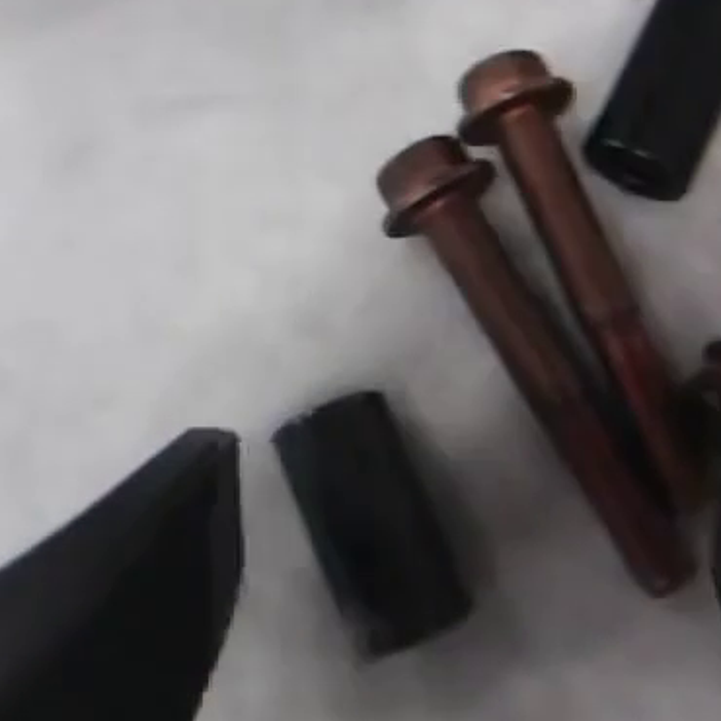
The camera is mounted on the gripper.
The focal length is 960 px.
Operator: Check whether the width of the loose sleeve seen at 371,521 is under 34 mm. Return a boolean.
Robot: True
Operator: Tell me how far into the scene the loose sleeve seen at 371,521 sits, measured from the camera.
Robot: The camera is 0.134 m from the loose sleeve seen at 371,521.
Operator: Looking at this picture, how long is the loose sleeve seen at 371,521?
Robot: My estimate is 0.035 m.
